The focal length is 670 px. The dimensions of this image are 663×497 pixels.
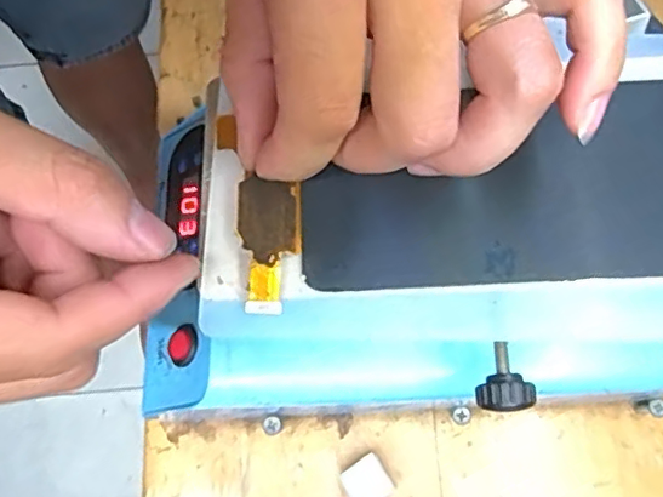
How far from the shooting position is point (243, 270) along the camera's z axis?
0.21 meters

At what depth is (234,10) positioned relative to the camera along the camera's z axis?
19.7 cm

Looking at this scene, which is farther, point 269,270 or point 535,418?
point 535,418

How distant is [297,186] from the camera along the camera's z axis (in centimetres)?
21.7

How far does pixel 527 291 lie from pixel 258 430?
172 millimetres

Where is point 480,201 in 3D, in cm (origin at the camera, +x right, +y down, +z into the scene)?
(4.8, -1.5, 21.2)

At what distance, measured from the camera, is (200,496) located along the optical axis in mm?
322

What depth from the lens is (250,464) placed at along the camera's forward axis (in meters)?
0.32

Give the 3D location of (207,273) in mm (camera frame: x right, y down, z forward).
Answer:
(-38, 8, 213)

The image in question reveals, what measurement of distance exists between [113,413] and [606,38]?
3.336 feet

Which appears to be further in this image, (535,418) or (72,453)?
(72,453)

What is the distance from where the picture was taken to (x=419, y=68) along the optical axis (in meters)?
0.16

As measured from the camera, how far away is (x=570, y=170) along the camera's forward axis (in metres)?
0.21

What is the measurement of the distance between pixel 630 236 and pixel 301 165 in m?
0.11

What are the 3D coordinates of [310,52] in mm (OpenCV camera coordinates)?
(-5, -47, 162)

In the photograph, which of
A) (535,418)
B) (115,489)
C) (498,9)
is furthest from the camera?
(115,489)

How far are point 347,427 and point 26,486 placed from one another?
864mm

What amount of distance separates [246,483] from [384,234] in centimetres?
16.7

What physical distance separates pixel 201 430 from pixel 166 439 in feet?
0.06

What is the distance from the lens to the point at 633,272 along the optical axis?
201mm

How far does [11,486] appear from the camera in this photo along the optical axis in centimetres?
101.7

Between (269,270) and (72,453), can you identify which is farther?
(72,453)

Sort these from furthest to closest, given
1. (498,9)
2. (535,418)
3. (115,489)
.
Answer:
(115,489), (535,418), (498,9)
